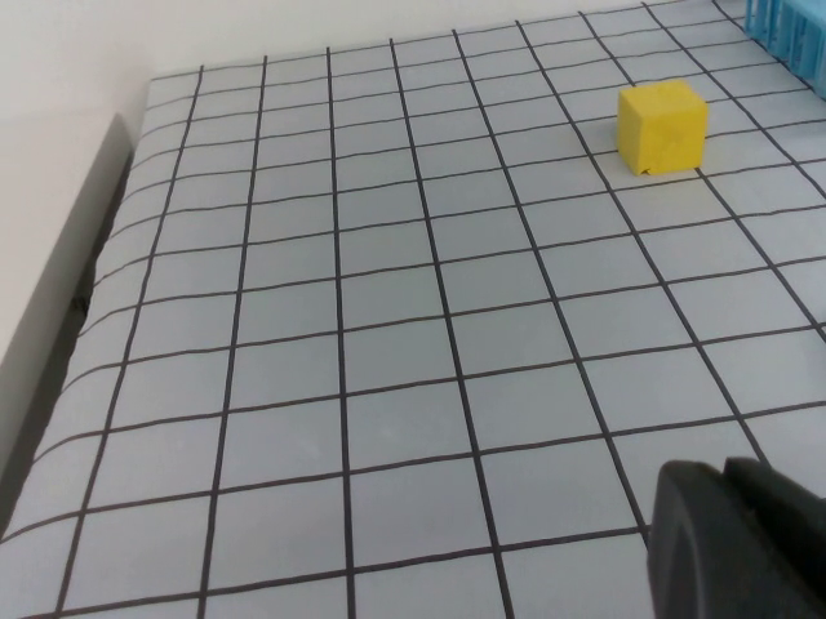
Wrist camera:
* **the yellow cube - width:** 49 mm.
* **depth of the yellow cube:** 423 mm.
